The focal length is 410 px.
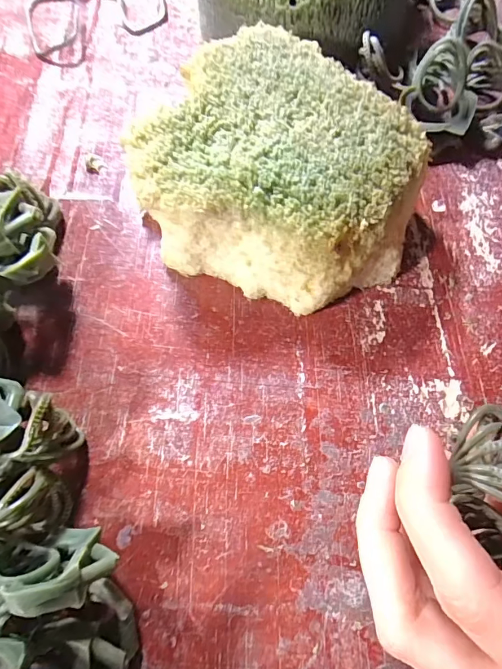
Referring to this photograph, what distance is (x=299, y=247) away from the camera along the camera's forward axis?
15.7 centimetres

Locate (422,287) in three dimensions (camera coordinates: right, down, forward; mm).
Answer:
(79, -21, 180)

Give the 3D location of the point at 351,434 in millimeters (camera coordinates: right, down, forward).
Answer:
(41, 41, 159)

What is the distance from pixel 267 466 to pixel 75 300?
114mm

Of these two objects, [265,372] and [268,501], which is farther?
[265,372]

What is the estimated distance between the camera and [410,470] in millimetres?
98

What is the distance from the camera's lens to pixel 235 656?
135 mm

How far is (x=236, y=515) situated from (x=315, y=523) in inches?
1.20

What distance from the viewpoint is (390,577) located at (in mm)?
103

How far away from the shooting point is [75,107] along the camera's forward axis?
0.243 metres

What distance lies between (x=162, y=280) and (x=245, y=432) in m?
0.080

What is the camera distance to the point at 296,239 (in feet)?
0.513

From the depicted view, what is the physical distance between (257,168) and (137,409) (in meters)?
0.106

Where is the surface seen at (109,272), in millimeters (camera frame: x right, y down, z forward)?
(-62, -27, 203)

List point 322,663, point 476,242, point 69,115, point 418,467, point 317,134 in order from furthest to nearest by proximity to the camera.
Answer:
point 69,115
point 476,242
point 317,134
point 322,663
point 418,467

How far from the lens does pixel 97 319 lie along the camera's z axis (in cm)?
19.4

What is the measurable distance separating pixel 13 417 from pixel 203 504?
0.241ft

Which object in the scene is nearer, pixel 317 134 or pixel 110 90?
pixel 317 134

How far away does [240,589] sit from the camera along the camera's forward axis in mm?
143

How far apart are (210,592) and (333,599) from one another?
0.045m

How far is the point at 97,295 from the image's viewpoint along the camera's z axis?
0.198 meters

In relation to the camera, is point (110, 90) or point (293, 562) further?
point (110, 90)

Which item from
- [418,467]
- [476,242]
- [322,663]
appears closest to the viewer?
[418,467]
